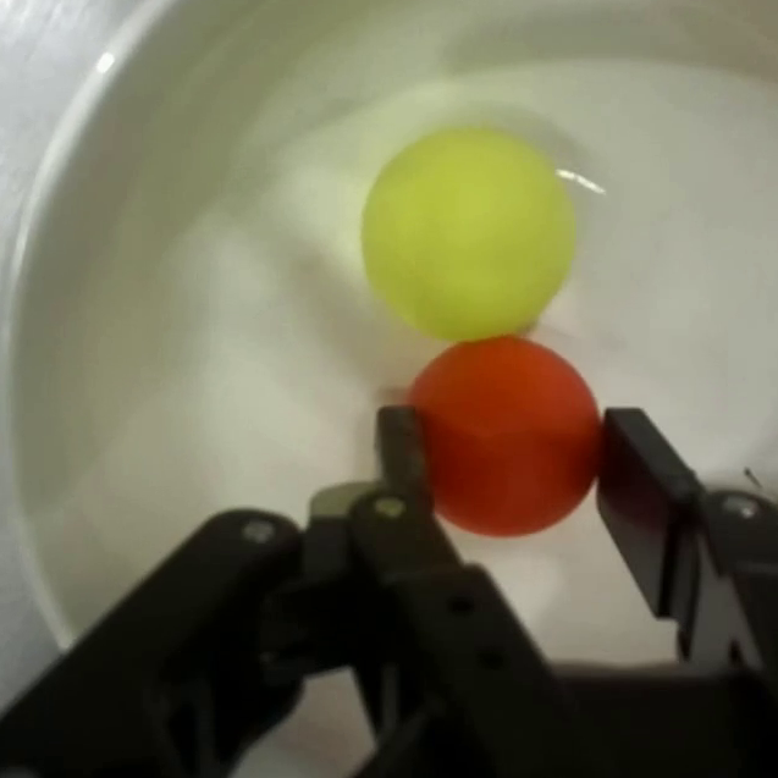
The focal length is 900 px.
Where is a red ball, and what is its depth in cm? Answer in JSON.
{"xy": [502, 401], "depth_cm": 16.1}
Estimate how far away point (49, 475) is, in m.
0.138
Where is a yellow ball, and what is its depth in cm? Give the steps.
Pixel: (469, 215)
Opposite edges: (362, 234), (574, 234)
Apparent size = 574 - 362 = 212 px
Physical size: about 3.8 cm
Distance from the camera = focal length * physical size / apparent size = 900 * 3.8 / 212 = 16.1 cm
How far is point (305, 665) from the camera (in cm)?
12.1
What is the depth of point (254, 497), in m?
0.189
